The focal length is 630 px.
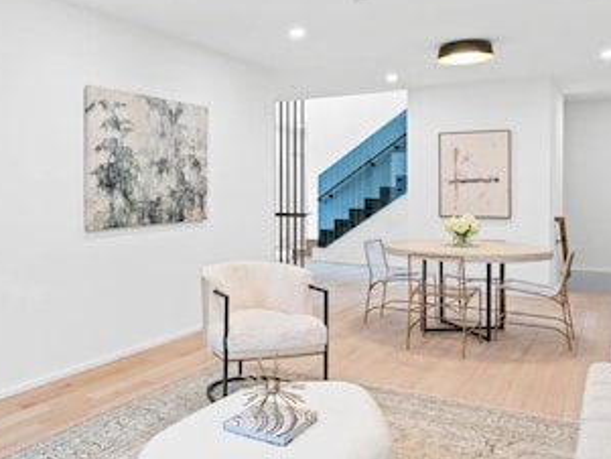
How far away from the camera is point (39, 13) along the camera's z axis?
3838mm

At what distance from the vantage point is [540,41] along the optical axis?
5854 millimetres

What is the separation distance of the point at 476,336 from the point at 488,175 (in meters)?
2.91

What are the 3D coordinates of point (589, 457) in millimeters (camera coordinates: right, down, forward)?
(886, 722, 2285)

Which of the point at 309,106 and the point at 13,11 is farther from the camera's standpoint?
the point at 309,106

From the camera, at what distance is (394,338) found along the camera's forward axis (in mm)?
5664

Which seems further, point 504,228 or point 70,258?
point 504,228

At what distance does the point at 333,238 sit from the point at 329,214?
0.44 metres

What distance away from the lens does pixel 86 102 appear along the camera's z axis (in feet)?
13.9

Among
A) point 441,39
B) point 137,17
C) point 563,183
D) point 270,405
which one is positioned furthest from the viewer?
point 563,183

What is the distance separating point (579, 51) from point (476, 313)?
106 inches

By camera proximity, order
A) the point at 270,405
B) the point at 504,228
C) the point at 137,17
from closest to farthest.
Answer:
the point at 270,405 < the point at 137,17 < the point at 504,228

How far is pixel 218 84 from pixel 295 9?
1.49 metres

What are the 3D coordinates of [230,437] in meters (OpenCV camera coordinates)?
(-0.28, 0.73, 2.29)

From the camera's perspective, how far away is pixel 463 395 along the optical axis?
4.23m

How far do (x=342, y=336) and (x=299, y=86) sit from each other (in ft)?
11.5

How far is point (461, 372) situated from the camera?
4.74 metres

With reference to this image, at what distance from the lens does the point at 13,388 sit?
12.4ft

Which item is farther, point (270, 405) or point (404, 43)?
point (404, 43)

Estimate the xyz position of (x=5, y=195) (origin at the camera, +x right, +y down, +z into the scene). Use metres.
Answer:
(-1.87, -0.20, 3.67)

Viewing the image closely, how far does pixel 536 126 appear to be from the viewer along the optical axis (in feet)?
25.9

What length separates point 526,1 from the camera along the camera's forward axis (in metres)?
4.55

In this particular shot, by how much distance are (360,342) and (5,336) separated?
290 cm
